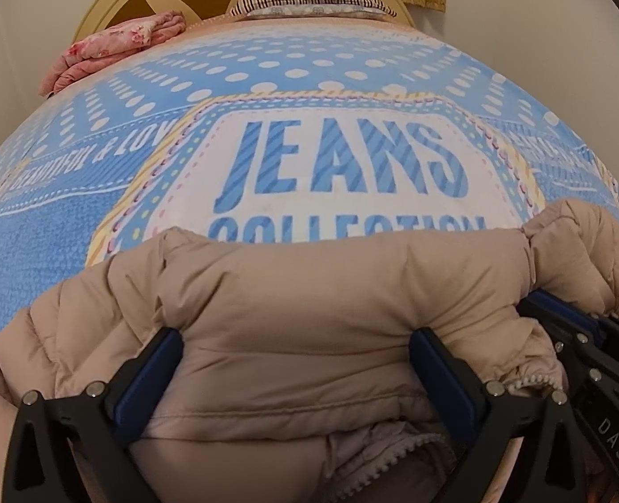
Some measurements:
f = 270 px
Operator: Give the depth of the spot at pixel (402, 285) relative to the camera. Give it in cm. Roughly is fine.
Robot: I'd estimate 9 centimeters.
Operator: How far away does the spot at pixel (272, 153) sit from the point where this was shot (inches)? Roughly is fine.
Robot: About 7 inches from the camera.
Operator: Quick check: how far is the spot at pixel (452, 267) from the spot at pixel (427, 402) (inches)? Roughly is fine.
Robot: Approximately 2 inches.
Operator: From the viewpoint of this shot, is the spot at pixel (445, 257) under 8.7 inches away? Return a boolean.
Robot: true
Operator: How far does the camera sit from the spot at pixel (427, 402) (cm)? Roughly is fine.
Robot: It's 8 centimeters away.
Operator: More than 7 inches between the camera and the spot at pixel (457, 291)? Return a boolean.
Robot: false
